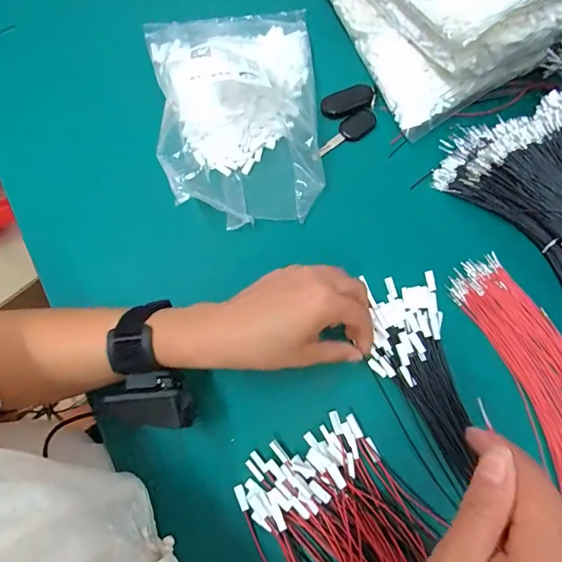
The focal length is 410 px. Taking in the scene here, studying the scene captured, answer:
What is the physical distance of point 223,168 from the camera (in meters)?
0.434

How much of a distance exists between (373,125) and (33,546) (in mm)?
445

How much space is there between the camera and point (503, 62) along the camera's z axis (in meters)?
0.394

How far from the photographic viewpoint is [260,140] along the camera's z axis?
441 mm

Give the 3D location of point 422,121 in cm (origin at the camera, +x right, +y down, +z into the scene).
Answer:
(14.7, -16.6, 42.7)

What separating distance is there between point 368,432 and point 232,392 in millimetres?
123

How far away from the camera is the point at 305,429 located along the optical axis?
14.18 inches

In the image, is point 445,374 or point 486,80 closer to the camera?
point 445,374

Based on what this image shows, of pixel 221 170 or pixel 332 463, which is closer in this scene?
pixel 332 463

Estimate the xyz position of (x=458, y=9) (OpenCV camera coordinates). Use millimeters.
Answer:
(145, -221, 335)

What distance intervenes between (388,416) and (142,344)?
21.3cm

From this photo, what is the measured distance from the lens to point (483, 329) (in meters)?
0.371

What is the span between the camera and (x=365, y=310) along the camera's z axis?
331 mm

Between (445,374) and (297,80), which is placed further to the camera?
(297,80)

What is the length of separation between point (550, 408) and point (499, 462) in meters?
0.199

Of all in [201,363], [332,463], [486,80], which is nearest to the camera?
[201,363]

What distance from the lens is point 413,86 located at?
16.72 inches

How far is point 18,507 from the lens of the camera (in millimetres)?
205

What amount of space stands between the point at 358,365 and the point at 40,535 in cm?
25.9

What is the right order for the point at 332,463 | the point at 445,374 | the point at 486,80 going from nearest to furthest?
the point at 332,463
the point at 445,374
the point at 486,80

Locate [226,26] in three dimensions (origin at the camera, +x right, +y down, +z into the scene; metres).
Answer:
(-0.061, -0.280, 0.454)

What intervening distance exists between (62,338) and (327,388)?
0.728 feet

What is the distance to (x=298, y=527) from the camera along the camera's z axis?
327 millimetres
